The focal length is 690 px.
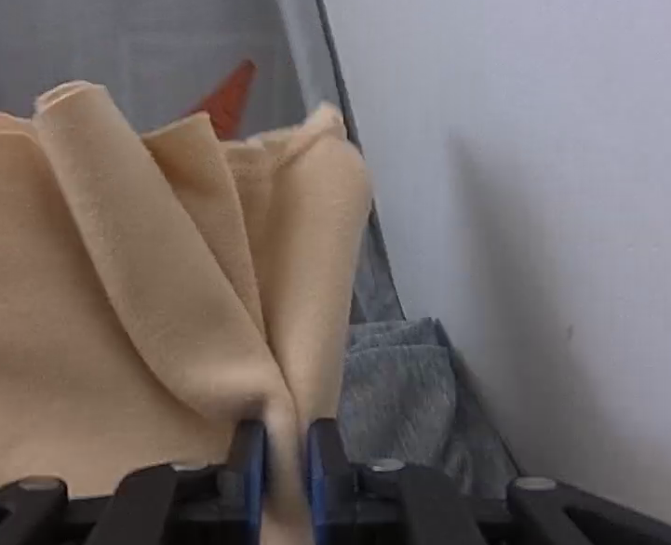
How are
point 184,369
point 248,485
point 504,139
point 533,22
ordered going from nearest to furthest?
1. point 248,485
2. point 184,369
3. point 533,22
4. point 504,139

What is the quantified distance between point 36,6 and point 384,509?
0.881 feet

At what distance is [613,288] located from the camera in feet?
0.65

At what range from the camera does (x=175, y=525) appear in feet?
0.27

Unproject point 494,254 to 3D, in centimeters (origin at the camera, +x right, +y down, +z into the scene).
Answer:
(6.0, -0.7, 25.8)

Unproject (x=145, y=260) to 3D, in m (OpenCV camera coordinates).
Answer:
(-0.036, -0.002, 0.127)

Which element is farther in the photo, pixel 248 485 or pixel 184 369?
pixel 184 369

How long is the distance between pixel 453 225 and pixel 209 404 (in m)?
0.17

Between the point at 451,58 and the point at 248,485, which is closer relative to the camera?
the point at 248,485

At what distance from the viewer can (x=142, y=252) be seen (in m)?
0.13

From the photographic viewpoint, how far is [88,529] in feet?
0.26

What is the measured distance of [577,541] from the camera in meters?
0.07

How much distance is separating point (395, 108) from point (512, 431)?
0.477 feet

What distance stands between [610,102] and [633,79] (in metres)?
0.01

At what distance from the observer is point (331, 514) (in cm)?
9.2

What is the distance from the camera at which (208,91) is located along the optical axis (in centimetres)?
31.6

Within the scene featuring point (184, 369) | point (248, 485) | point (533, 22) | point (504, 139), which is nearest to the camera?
point (248, 485)

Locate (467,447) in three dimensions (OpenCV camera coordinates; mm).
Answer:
(52, 69, 263)

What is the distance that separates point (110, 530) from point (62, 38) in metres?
0.26

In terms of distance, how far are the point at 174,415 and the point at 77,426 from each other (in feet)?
0.07

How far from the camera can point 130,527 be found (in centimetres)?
7.4

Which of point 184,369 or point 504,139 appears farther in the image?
point 504,139

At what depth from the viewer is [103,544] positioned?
0.228 ft
